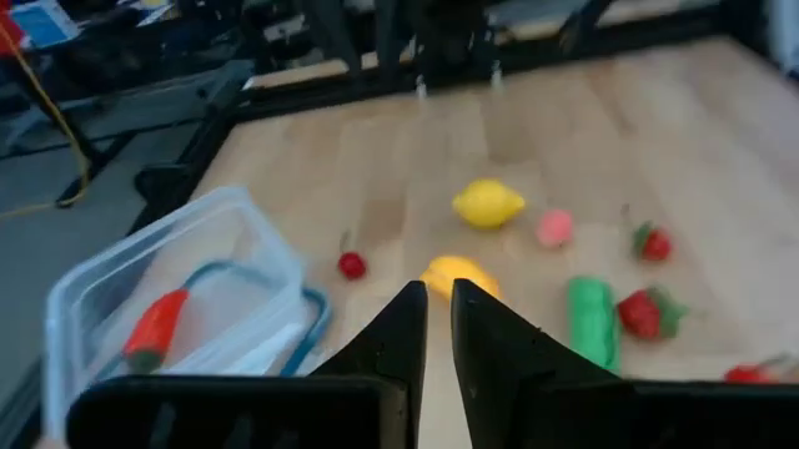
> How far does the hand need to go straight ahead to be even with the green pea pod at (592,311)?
About 13.9 cm, forward only.
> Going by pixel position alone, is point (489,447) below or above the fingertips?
Point (489,447) appears below the fingertips in the picture.
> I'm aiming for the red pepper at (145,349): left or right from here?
From what I can see, left.
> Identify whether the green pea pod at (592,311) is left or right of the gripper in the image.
I'd say right.
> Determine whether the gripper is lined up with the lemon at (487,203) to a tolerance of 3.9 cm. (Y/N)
N
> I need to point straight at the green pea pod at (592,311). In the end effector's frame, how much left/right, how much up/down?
It's 11.6 cm to the right and 8.9 cm down in the gripper's frame.
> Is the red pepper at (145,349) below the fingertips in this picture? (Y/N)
Y.
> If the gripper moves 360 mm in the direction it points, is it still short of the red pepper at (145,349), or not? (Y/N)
N
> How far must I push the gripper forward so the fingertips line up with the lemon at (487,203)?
Approximately 24.4 cm.
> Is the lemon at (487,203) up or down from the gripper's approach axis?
To aim directly at the lemon at (487,203), the end effector must shift, in its own frame, down.
